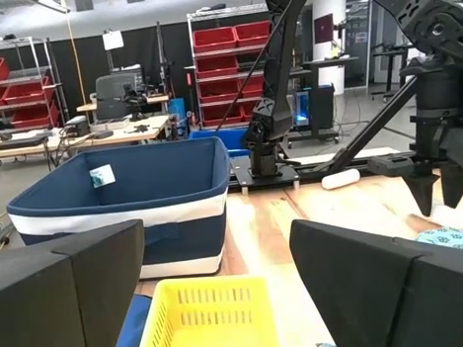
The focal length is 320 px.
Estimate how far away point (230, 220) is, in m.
0.577
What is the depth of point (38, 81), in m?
3.922
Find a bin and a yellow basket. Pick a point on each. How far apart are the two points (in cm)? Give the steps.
Bin: at (187, 203), depth ≈ 36.2 cm
Yellow basket: at (211, 316), depth ≈ 33.2 cm
Offset in the image plane ≈ 11.9 cm
Depth offset = 36.2 − 33.2 = 3.0 cm
Total distance = √(offset in the image plane² + depth offset²) = √(11.9² + 3.0²) = 12.3 cm
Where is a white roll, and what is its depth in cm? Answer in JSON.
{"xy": [347, 177], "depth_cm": 64.6}
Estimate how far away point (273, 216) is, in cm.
56.6
